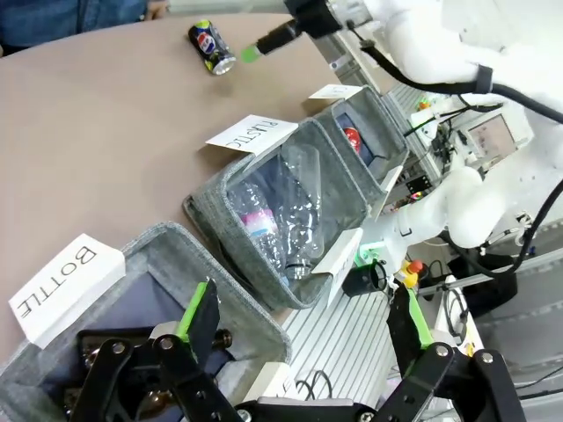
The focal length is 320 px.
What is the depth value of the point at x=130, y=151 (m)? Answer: 0.419 m
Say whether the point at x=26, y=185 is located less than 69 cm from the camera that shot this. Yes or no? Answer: yes
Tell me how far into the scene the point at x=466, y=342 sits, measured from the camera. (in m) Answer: 1.063 m
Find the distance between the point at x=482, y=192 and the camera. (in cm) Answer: 63.8 cm
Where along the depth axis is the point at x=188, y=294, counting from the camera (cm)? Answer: 39.3 cm
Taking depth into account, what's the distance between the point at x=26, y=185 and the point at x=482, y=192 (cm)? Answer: 85.1 cm
